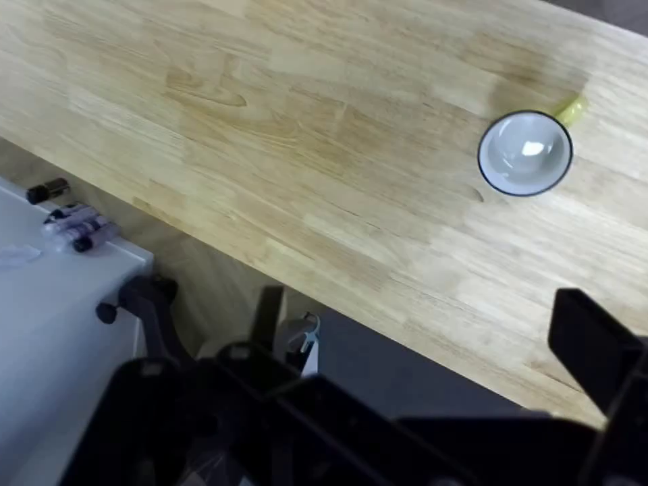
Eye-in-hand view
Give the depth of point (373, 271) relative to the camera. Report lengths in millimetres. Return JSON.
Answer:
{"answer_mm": 769}
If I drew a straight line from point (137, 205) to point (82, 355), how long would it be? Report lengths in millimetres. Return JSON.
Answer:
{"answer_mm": 1051}
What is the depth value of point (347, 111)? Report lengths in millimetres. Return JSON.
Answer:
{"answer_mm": 683}
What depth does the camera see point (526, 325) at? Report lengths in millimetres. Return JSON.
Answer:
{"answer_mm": 709}
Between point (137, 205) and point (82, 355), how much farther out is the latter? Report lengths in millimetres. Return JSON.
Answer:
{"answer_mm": 809}
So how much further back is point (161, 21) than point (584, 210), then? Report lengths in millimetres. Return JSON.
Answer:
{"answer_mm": 127}
